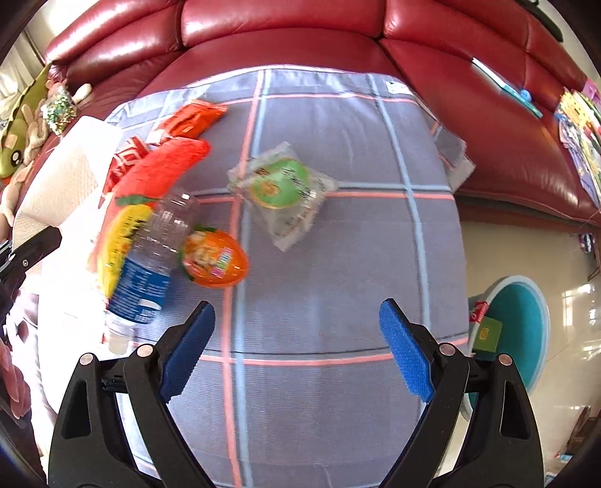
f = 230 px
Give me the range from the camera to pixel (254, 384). Approximately 6.5 inches
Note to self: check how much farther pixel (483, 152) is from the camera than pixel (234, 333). Approximately 5.9 inches
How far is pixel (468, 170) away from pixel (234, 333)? Approximately 17.8 inches
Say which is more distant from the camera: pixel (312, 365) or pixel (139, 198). Pixel (312, 365)
